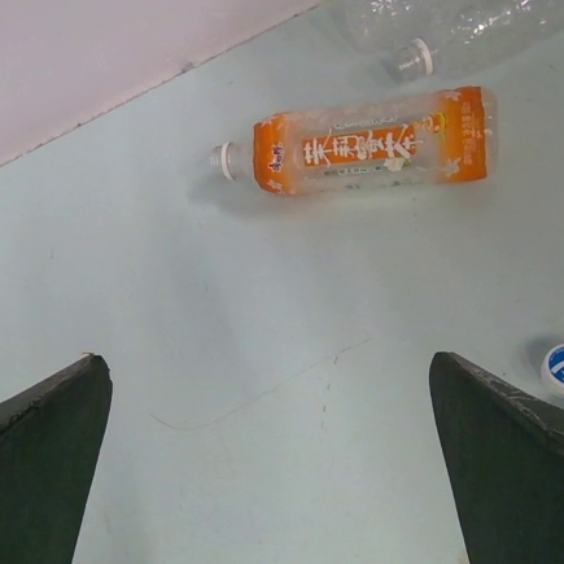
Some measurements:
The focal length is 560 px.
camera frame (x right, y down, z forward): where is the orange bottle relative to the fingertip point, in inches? (3.6, -5.0, 9.5)
